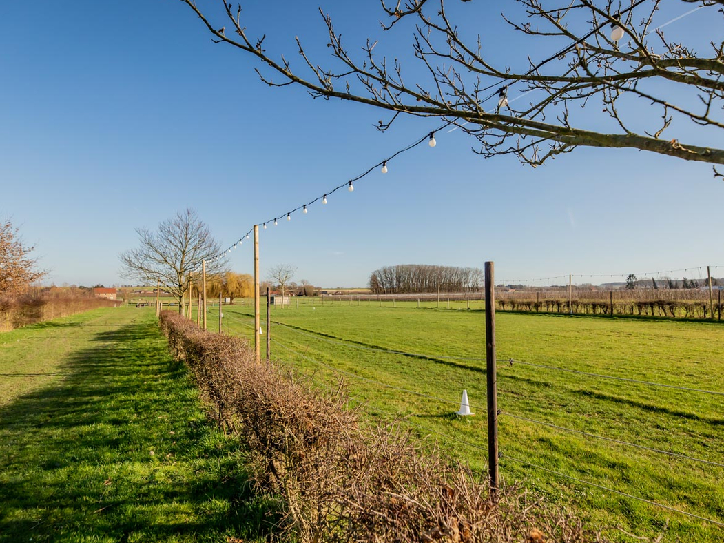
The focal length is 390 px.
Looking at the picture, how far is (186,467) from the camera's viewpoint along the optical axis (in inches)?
182

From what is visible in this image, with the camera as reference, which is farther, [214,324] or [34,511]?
[214,324]

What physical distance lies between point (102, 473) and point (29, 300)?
30.7 metres

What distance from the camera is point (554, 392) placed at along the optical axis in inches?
318

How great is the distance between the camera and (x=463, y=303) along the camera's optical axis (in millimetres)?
52457

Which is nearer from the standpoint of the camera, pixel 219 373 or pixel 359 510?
pixel 359 510

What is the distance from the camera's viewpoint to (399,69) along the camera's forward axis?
234 cm

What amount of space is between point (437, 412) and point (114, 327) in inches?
1054

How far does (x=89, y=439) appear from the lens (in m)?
5.91

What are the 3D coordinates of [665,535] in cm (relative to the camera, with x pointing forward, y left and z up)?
(322, -271, -236)

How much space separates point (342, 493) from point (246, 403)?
2.43m

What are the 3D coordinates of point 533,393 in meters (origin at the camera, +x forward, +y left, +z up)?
(8.09, -3.74, -2.66)

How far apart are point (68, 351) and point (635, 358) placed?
20.3 m

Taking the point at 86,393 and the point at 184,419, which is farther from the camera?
the point at 86,393

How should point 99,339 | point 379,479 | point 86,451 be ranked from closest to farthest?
point 379,479 → point 86,451 → point 99,339

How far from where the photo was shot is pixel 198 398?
7273 millimetres

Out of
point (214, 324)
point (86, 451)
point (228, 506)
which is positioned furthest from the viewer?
point (214, 324)

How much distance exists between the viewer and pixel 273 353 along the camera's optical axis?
13011 mm

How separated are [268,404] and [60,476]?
3123mm

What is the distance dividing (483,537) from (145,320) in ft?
117

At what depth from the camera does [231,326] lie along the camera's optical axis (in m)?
23.2

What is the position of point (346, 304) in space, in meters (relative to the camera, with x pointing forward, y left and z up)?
(59.98, 2.13, -5.27)

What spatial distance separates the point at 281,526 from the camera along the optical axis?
3.11 m
